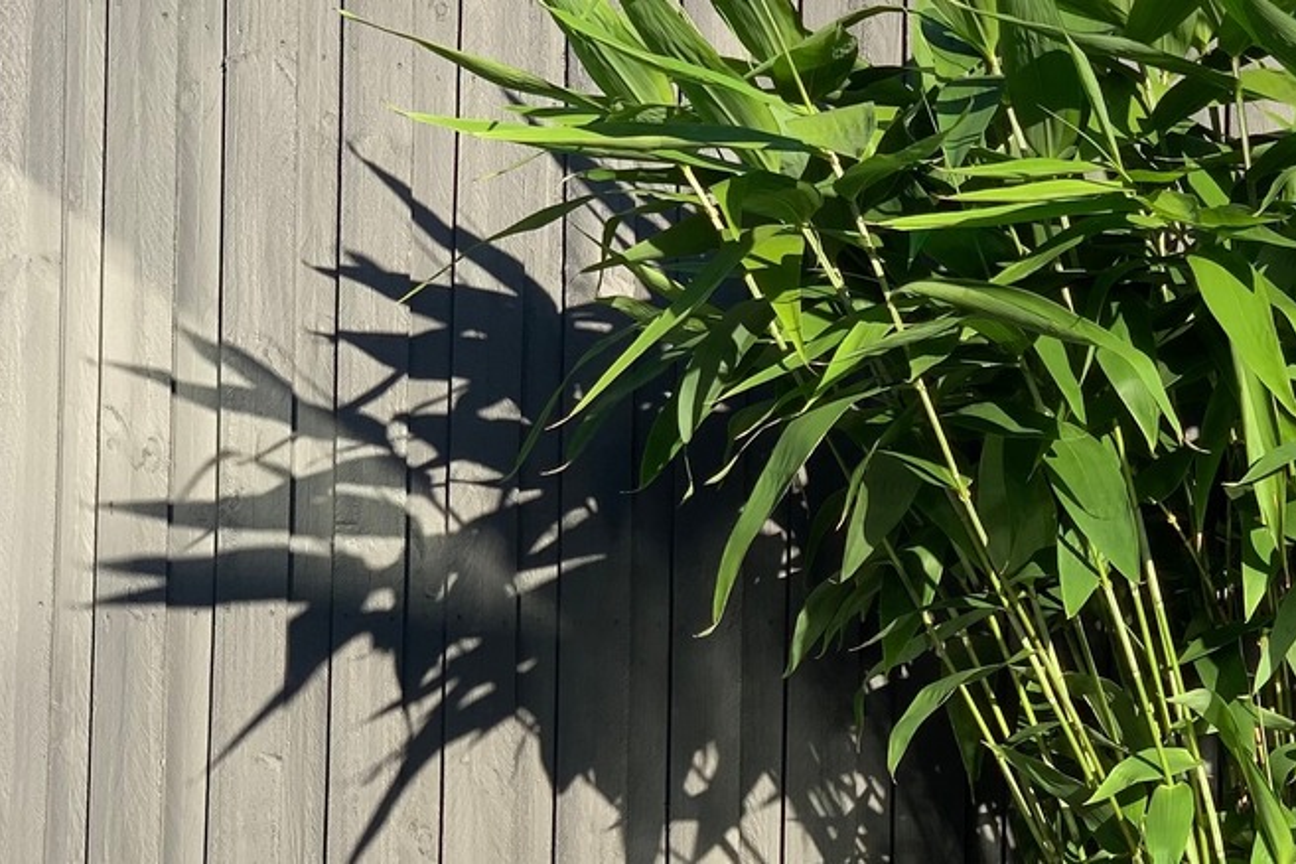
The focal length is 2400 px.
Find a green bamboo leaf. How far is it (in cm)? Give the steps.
Location: (612, 135)
Opposite edges: (407, 115), (801, 146)
Size in pixels = √((801 - 407)² + (146 - 115)²) = 395 px
Actual size ≈ 27.6 cm
Distance = focal length · actual size / size in pixels = 2400 · 27.6 / 395 = 167.7 cm
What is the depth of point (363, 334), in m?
2.405
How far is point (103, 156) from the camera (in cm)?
239.6
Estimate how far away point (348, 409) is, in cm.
239.9
